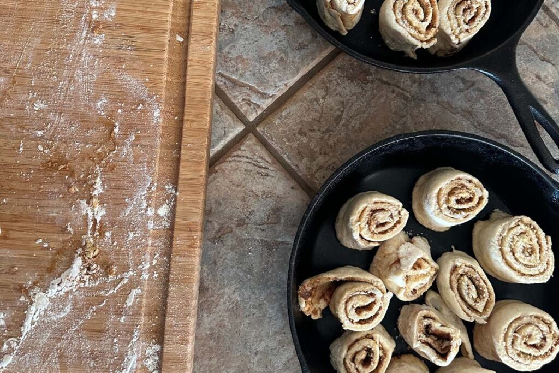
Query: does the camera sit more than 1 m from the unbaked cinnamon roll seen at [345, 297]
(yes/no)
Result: no
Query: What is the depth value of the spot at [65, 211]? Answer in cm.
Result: ~56.4 cm
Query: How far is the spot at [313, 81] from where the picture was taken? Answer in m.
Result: ~0.645 m
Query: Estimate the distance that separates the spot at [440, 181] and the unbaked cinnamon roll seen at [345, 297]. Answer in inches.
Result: ~5.2 in
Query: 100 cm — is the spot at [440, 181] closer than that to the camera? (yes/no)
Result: yes
